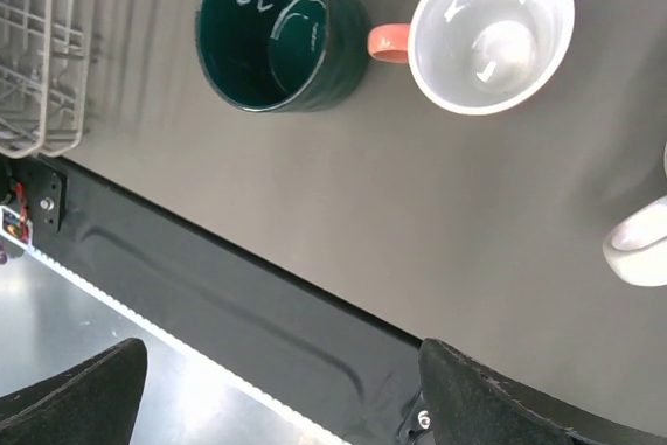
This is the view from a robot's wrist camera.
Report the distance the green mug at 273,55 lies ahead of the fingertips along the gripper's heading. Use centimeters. Around 25.7 cm forward.
